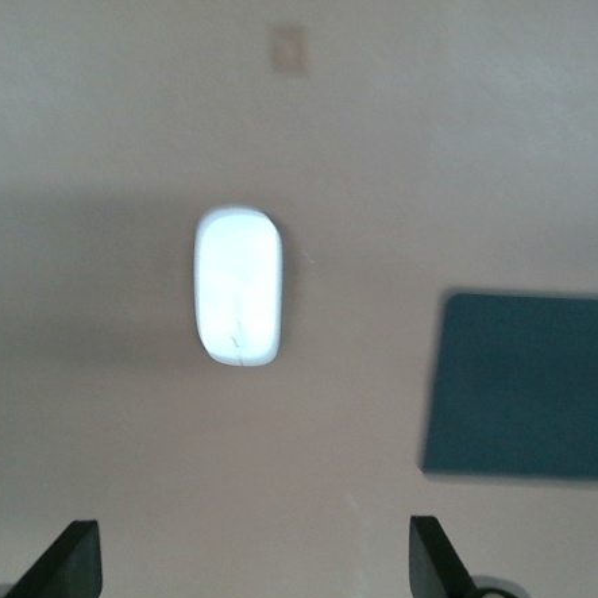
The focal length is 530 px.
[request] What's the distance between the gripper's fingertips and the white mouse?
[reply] The distance from the fingertips to the white mouse is 9.4 inches.
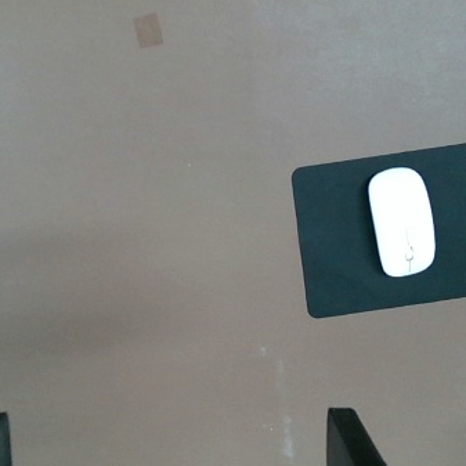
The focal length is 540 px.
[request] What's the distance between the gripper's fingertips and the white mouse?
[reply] The distance from the fingertips to the white mouse is 16.9 inches.
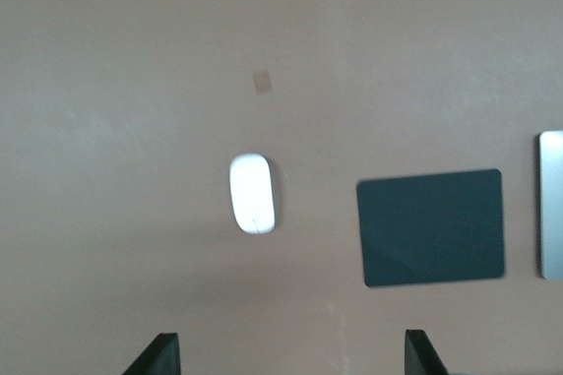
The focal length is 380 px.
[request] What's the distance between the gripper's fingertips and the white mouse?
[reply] The distance from the fingertips to the white mouse is 16.2 inches.
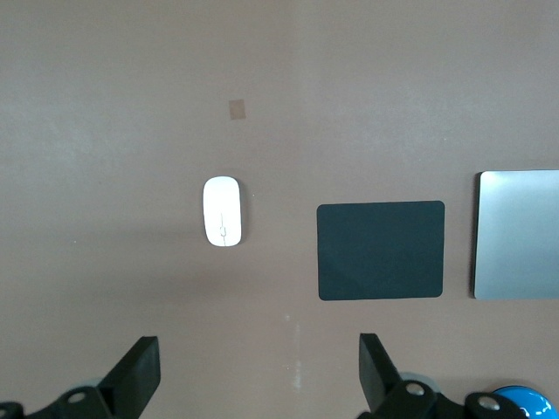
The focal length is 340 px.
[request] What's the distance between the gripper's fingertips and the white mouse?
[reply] The distance from the fingertips to the white mouse is 15.4 inches.
